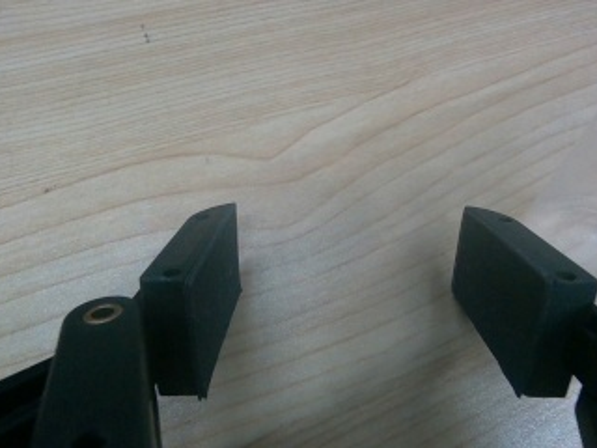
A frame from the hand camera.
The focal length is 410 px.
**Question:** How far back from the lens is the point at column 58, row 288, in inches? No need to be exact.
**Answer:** 4

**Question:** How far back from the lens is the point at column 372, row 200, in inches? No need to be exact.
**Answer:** 5

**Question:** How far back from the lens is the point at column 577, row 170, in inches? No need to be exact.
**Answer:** 5

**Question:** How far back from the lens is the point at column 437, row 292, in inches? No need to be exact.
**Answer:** 4

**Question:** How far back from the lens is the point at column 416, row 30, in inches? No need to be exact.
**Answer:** 6

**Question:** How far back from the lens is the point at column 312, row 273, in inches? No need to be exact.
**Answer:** 4

